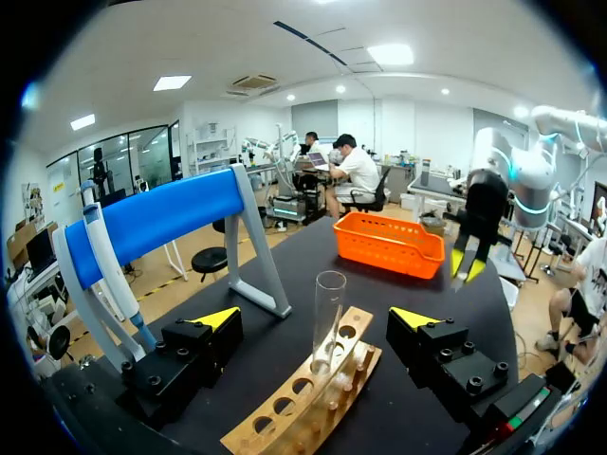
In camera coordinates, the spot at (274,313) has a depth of 36cm.
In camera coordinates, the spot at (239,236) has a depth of 247cm.
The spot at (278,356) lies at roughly 28cm from the camera.
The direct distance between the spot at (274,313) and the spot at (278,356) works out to 10cm.
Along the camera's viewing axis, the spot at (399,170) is 341cm out.
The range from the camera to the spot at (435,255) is 49cm.
